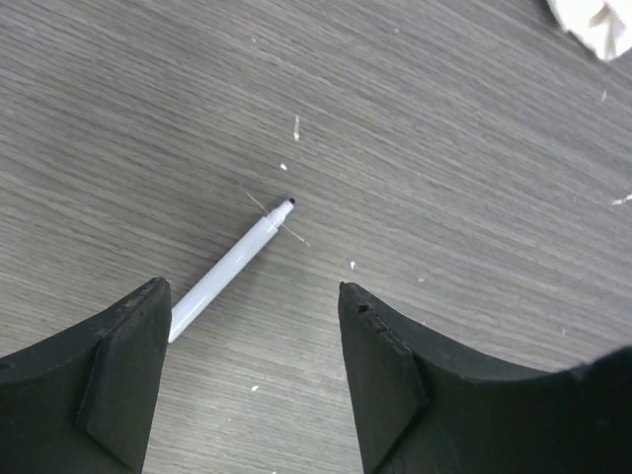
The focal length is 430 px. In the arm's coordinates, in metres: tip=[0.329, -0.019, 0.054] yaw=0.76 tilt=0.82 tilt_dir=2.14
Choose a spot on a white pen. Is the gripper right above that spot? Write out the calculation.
White pen: pixel (256, 237)
Spot straight below the gripper: (238, 275)
Gap right in the image ≈ 0.008 m
Gap up in the image ≈ 0.016 m
Image right, in the arm's axes = (cos(yaw), sin(yaw)) = (cos(0.76), sin(0.76)) = (0.725, 0.689)
Image up, in the arm's axes = (-sin(yaw), cos(yaw)) = (-0.689, 0.725)
Move = gap right × image right + gap up × image up = 0.008 × (0.725, 0.689) + 0.016 × (-0.689, 0.725) = (-0.005, 0.017) m
Target = tip + move = (0.329, -0.019) + (-0.005, 0.017) = (0.324, -0.002) m
Distance to move = √((-0.005)² + 0.017²) = 0.018 m
Lined up (within 0.02 m)? 0.018 < 0.02, so yes
